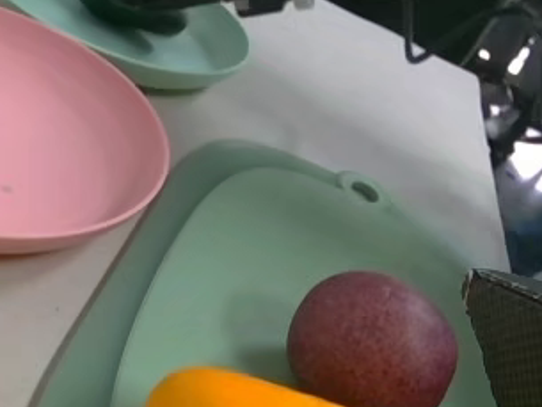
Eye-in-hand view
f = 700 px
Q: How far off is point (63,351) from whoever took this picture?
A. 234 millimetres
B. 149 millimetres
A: A.
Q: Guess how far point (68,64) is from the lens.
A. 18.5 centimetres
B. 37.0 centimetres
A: B.
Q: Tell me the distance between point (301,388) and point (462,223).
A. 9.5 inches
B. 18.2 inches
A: A.
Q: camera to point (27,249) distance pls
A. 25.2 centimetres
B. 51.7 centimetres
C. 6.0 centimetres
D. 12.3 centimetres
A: A.
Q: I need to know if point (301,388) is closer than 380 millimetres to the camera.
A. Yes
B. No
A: A.
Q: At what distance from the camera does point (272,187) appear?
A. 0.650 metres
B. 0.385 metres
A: B.
